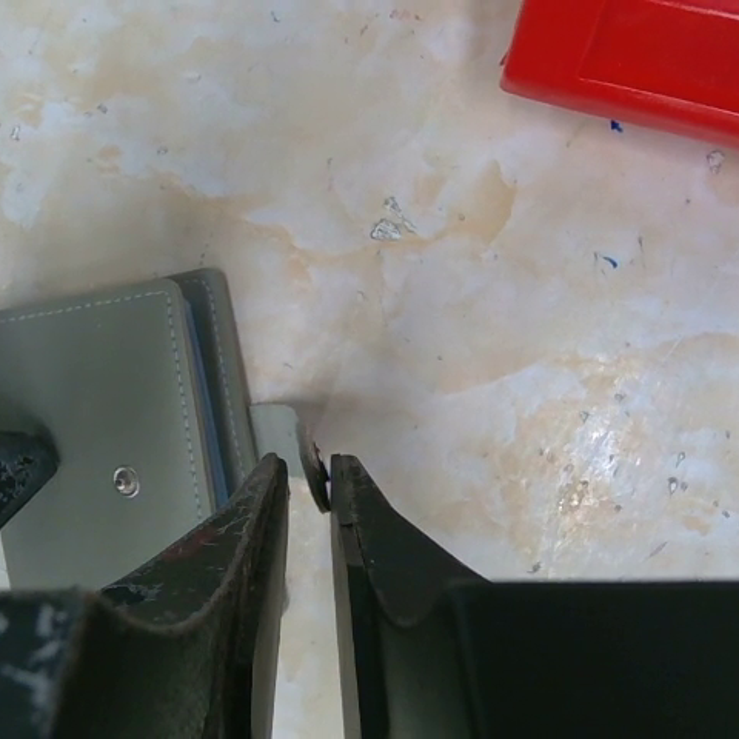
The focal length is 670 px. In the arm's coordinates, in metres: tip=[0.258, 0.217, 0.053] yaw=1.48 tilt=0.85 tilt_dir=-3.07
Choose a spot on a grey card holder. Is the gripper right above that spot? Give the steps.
Grey card holder: at (103, 370)
Where the gripper would land: (339, 441)
Offset right in the picture ~ -0.062 m
Offset up in the picture ~ 0.019 m
Picture right, in the arm's axes = (cos(yaw), sin(yaw)) = (cos(1.48), sin(1.48)) = (0.091, 0.996)
Picture up, in the arm's axes = (-sin(yaw), cos(yaw)) = (-0.996, 0.091)
Move = offset right * picture right + offset up * picture up = -0.062 * (0.091, 0.996) + 0.019 * (-0.996, 0.091) = (-0.025, -0.060) m
Goal = tip + move = (0.258, 0.217) + (-0.025, -0.060) = (0.233, 0.157) m
Length of the move = sqrt((-0.025)**2 + (-0.060)**2) = 0.065 m
Lined up (within 0.02 m)? 0.065 >= 0.02, so no
